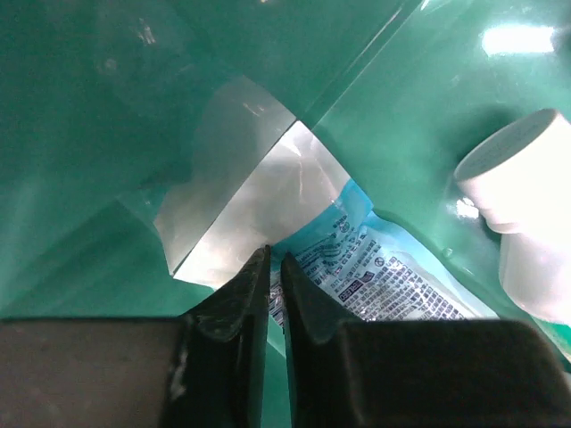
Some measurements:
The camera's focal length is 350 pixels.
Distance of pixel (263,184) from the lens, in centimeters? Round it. 14 cm
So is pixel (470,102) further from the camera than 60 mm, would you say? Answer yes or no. yes
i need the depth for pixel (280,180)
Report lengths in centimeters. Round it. 13 cm
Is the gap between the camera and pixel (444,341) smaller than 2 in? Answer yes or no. yes
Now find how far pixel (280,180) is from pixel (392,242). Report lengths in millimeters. 48 mm
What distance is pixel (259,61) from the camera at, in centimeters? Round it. 13 cm
